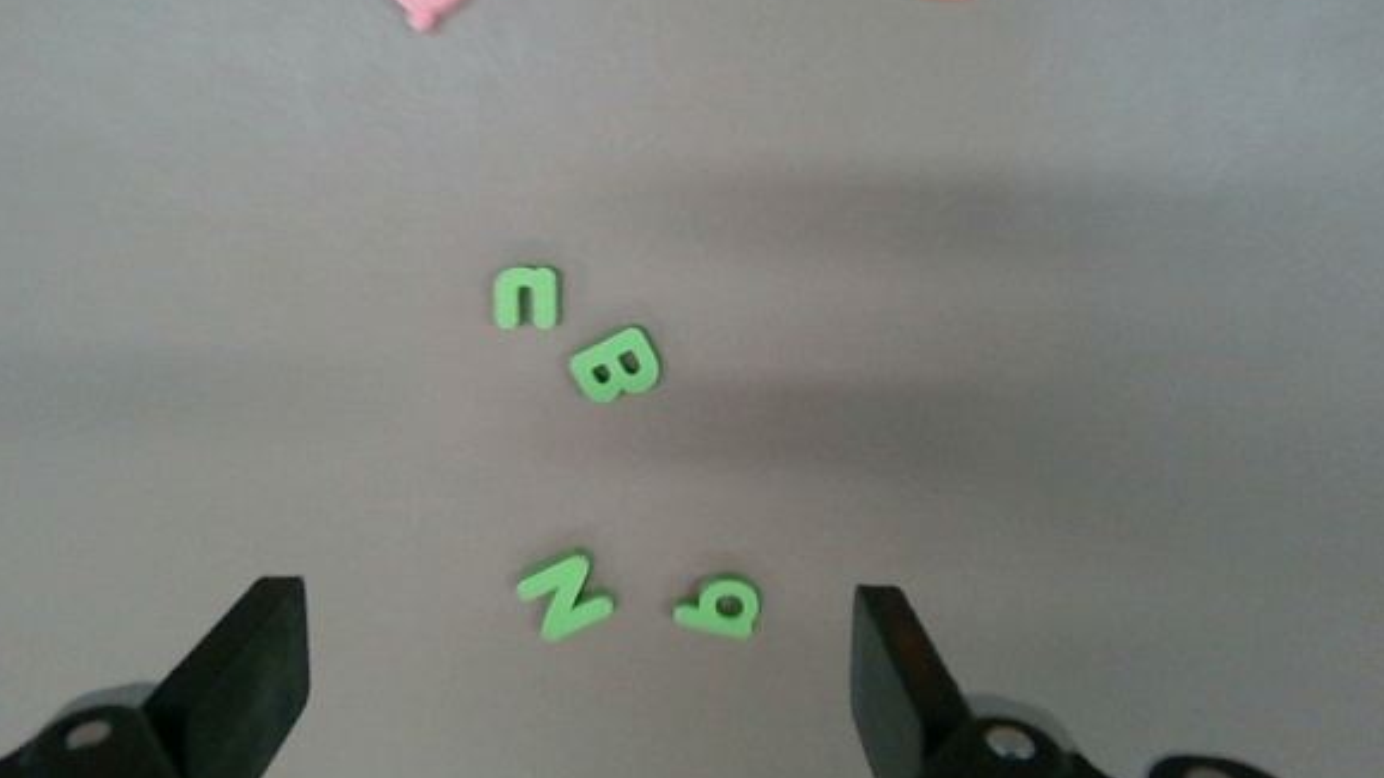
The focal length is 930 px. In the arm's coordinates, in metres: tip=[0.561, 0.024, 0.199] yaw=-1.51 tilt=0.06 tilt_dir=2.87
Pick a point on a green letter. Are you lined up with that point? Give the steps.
Green letter: pixel (618, 365)
Going straight down, the gripper lands at: (623, 363)
Error right in the picture ≈ -0.002 m
Error up in the picture ≈ -0.001 m
Picture right, in the arm's axes = (cos(yaw), sin(yaw)) = (cos(-1.51), sin(-1.51)) = (0.061, -0.998)
Picture up, in the arm's axes = (-sin(yaw), cos(yaw)) = (0.998, 0.061)
Move = error right × picture right + error up × picture up = -0.002 × (0.061, -0.998) + (-0.001) × (0.998, 0.061) = (-0.001, 0.002) m
Goal = tip + move = (0.561, 0.024) + (-0.001, 0.002) = (0.560, 0.026) m
Length of the move = √((-0.001)² + 0.002²) = 0.002 m
Lined up (within 0.02 m)? 0.002 < 0.02, so yes
